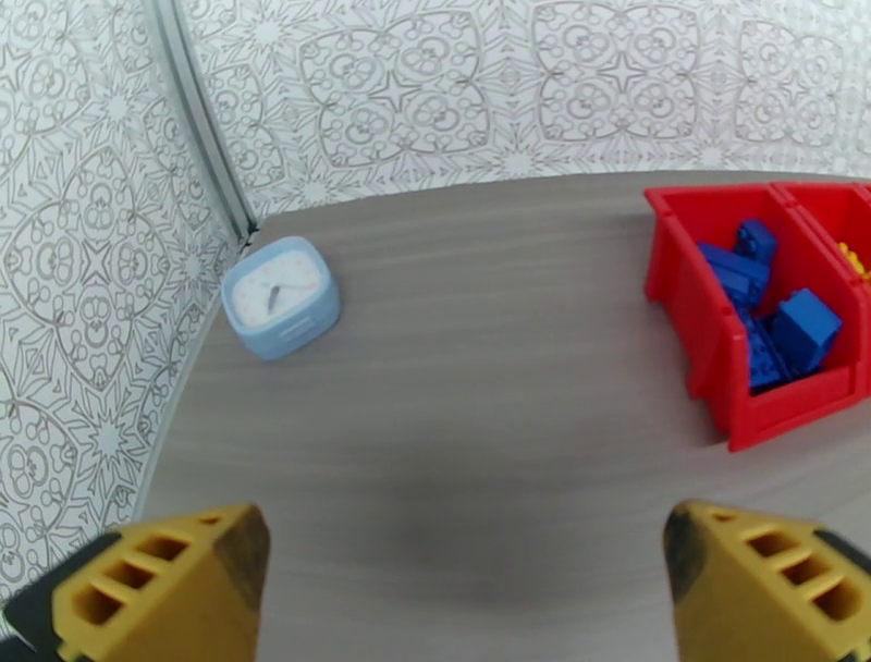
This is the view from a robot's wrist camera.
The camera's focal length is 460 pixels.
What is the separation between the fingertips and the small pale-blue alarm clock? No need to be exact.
approx. 300 mm

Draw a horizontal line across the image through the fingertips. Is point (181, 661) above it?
no

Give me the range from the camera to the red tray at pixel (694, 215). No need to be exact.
approx. 299 mm

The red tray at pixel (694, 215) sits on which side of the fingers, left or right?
right

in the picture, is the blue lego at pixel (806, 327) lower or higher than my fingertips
higher

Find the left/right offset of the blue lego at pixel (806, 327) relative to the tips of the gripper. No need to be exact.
right: 215 mm

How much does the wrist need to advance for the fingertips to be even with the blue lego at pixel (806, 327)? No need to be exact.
approx. 129 mm

